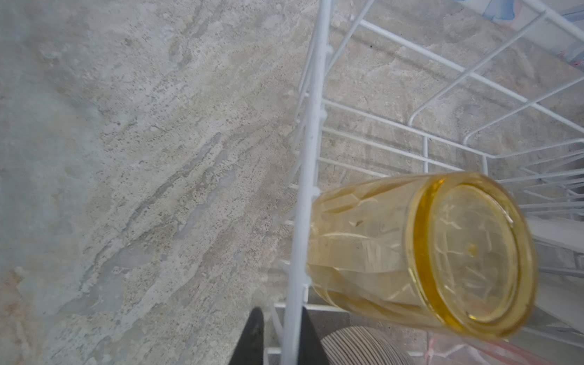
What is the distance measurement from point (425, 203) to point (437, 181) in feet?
0.04

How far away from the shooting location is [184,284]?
156mm

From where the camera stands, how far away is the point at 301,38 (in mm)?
235

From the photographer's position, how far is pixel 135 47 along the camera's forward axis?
0.574ft

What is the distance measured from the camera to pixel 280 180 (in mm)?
197

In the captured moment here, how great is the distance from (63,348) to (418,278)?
19.2 centimetres

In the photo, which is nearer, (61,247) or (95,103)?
(61,247)

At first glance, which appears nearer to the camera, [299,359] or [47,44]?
[299,359]

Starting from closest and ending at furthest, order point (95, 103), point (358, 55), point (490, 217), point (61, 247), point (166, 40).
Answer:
point (490, 217), point (61, 247), point (95, 103), point (166, 40), point (358, 55)

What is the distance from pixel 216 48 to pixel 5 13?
0.453 ft

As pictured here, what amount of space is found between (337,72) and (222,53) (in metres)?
0.11

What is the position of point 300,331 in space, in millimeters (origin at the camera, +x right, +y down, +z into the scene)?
(2, 45, 77)

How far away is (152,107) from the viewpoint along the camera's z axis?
17.1 cm

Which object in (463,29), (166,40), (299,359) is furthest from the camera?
(463,29)

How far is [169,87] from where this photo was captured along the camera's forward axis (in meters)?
0.18

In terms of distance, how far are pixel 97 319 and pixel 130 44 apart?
182 mm

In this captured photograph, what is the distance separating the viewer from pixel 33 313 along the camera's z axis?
0.12 m

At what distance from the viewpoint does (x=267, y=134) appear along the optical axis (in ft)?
0.66

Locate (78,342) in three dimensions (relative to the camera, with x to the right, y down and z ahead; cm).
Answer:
(-12.7, 8.8, 13.0)

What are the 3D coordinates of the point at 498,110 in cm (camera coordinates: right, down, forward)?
(27.2, -9.0, 33.1)

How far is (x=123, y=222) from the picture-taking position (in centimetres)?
15.0

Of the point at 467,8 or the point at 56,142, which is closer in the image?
the point at 56,142

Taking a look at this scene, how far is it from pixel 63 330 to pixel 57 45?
0.18 metres
